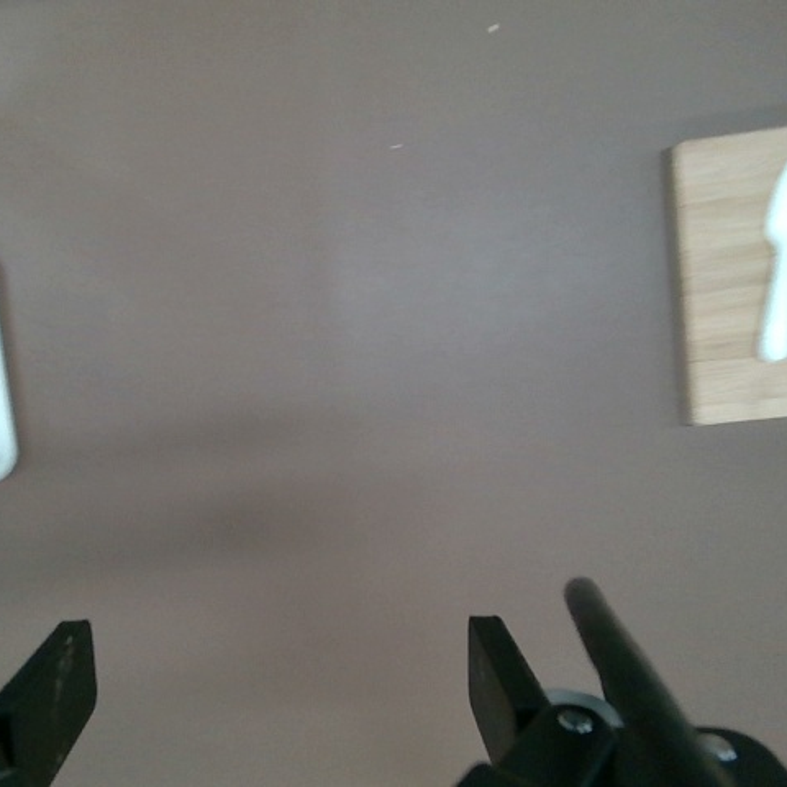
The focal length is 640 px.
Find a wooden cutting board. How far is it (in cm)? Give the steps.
Position in the image: (723, 176)
Endpoints: (756, 132), (776, 415)
Apparent span = sqrt((776 - 756)^2 + (415 - 132)^2) = 284 px
Real span: about 23.5 cm
Distance = focal length * real span / apparent span = 640 * 23.5 / 284 = 53.0 cm
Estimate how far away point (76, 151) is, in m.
0.565
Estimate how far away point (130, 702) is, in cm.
61.0
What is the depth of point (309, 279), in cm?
56.2
